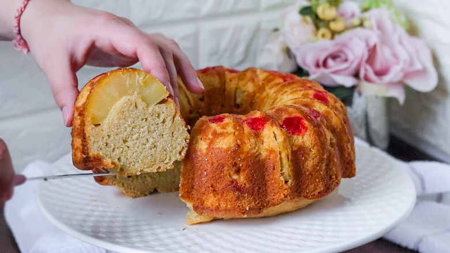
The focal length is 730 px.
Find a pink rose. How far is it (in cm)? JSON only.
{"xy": [397, 58], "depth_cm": 82.2}
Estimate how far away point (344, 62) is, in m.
0.82
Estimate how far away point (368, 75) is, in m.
0.82
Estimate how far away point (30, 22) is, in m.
0.60
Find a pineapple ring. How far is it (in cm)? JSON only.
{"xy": [122, 89], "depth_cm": 52.6}
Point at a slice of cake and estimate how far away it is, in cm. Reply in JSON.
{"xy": [127, 125], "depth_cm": 52.7}
